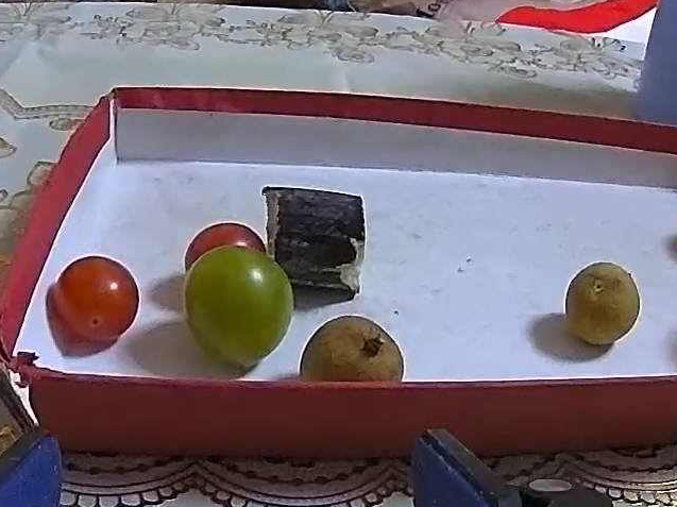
### how wide would u say the small red tomato near (95, 298) is
(in inches) No need to be exact.
1

### Give the 3D distance separating the green fruit near (603, 302) and the small red tomato near (95, 298). (in inches) No need to be exact.
7

### narrower than 2.9 inches, the green tomato near (236, 288)? Reply YES or NO.
YES

